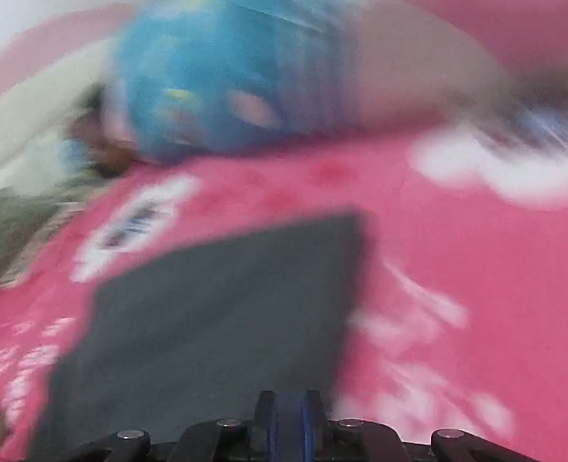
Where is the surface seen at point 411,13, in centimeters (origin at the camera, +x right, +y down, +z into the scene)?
(11.6, -20.6, 38.0)

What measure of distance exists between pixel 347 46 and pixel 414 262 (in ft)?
0.838

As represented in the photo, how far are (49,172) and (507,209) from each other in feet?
4.038

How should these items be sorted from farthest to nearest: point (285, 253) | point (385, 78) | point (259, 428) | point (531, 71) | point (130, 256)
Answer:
point (130, 256) → point (385, 78) → point (531, 71) → point (285, 253) → point (259, 428)

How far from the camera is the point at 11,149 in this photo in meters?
1.114

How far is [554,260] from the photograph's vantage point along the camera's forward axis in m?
0.217

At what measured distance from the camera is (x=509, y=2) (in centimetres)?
33.3

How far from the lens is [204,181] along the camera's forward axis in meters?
0.681

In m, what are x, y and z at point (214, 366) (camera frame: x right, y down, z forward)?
(-0.042, 0.079, 0.260)

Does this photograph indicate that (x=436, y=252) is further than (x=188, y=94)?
No

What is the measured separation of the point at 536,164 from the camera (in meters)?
0.318

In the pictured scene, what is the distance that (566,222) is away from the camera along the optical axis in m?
0.239

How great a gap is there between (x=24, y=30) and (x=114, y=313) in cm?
136.0

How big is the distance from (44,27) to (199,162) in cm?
101.6

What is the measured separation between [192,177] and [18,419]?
472 mm

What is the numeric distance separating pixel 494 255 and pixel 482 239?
22mm

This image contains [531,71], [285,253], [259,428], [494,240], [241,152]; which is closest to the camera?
[259,428]

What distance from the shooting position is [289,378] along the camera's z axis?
0.233 m

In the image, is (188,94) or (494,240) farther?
(188,94)

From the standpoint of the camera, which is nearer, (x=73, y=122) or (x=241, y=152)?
(x=241, y=152)

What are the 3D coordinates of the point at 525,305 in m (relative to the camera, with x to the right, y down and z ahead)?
(0.123, 0.034, 0.207)

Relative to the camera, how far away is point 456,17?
1.195ft

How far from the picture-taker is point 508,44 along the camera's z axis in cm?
36.5
